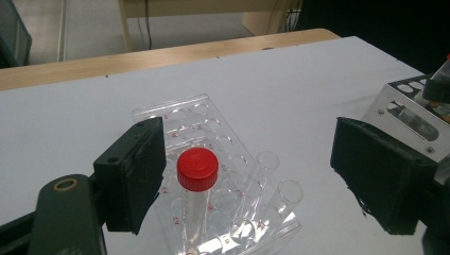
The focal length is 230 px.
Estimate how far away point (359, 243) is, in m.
0.221
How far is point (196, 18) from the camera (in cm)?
228.0
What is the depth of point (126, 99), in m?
0.335
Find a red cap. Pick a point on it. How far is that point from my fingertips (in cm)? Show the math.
Where the fingertips would meet: pixel (245, 131), depth ≈ 11.2 cm
Red cap: pixel (197, 165), depth ≈ 11.4 cm
Ahead = object depth - fingertip depth = 11.4 - 11.2 = 0.2 cm
Right of the fingertips ≈ -2.3 cm
Down from the fingertips ≈ 1.7 cm
Total distance = √(ahead² + right² + down²) = √(0.2² + (-2.3)² + 1.7²) = 2.9 cm
